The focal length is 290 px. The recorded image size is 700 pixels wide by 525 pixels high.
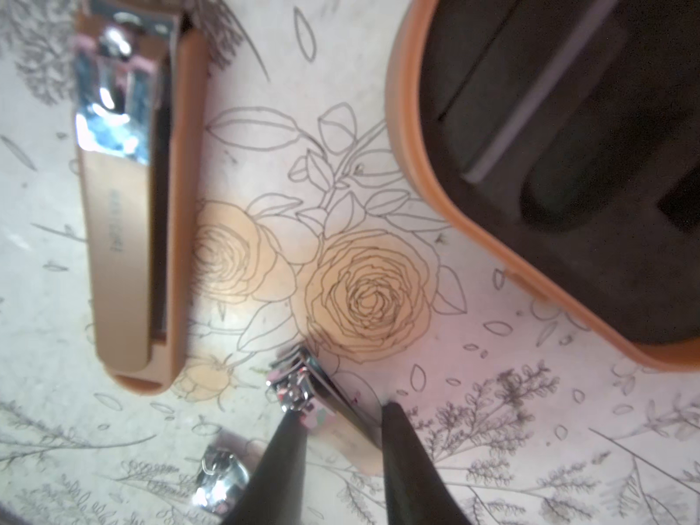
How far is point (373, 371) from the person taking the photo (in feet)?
0.30

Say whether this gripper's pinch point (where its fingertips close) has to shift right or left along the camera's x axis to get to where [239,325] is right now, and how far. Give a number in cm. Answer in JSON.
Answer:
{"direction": "left", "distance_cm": 3.0}

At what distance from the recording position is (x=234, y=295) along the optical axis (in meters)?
0.08

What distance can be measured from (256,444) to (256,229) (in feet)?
0.24

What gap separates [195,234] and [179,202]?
1.4cm

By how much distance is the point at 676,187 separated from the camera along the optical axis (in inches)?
2.53

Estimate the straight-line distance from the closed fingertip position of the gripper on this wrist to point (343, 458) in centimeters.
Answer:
1.9

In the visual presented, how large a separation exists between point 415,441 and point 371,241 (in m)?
0.05

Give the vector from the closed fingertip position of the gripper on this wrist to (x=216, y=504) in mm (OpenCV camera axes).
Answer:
(-44, 29, 6)

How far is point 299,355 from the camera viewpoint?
0.288 feet

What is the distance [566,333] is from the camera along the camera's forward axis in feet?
0.30

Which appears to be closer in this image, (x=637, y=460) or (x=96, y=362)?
(x=96, y=362)

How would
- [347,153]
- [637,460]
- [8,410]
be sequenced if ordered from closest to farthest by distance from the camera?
[347,153] < [8,410] < [637,460]

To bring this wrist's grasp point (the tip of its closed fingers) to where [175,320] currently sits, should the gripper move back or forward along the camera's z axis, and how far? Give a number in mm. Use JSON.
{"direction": "back", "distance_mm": 21}

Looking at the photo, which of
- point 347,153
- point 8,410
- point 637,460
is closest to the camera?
point 347,153

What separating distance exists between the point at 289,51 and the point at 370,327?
2.65 inches

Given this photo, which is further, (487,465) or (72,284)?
(487,465)

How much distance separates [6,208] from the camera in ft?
0.23

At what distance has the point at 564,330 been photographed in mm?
91

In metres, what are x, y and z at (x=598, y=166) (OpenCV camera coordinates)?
(0.051, -0.018, 0.061)

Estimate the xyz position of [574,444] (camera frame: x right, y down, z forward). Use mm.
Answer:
(81, 61, 110)

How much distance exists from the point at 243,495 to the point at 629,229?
0.316ft

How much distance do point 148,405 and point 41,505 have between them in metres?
0.07

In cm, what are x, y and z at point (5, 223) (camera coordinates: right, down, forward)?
(-8.8, -0.9, 7.2)

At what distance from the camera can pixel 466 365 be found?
0.09 m

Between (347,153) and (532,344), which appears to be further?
(532,344)

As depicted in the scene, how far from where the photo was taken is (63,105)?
2.52 inches
